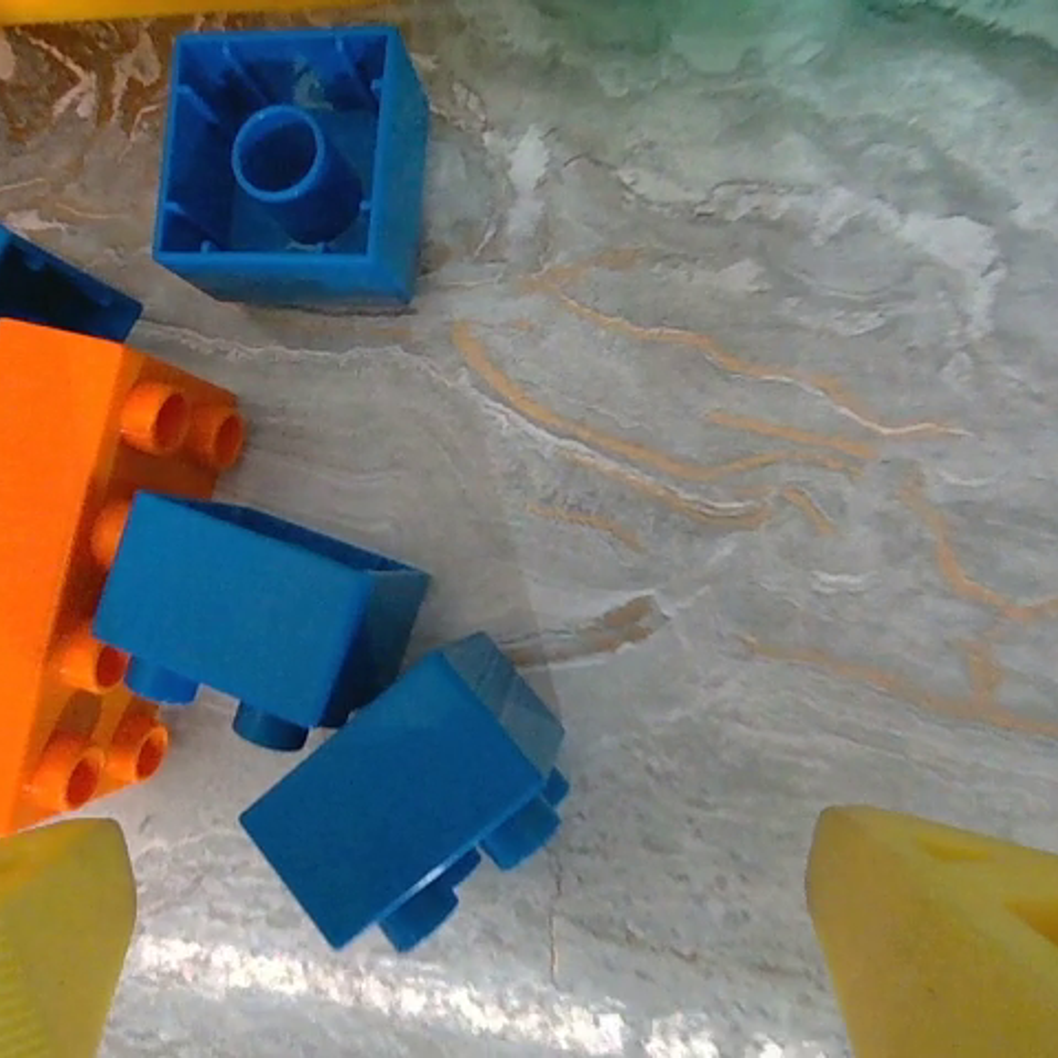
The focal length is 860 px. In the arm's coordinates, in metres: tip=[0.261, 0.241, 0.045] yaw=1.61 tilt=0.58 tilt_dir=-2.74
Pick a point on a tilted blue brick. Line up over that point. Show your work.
Tilted blue brick: at (404, 796)
Where the gripper would land: (472, 854)
Offset right in the picture ≈ -0.007 m
Offset up in the picture ≈ 0.006 m
Picture right, in the arm's axes = (cos(yaw), sin(yaw)) = (cos(1.61), sin(1.61)) = (-0.039, 0.999)
Picture up, in the arm's axes = (-sin(yaw), cos(yaw)) = (-0.999, -0.039)
Move = offset right × picture right + offset up × picture up = -0.007 × (-0.039, 0.999) + 0.006 × (-0.999, -0.039) = (-0.006, -0.007) m
Goal = tip + move = (0.261, 0.241) + (-0.006, -0.007) = (0.255, 0.234) m
Distance to move = √((-0.006)² + (-0.007)²) = 0.009 m
Lined up before the move (within 0.02 m)? 0.009 < 0.02, so yes
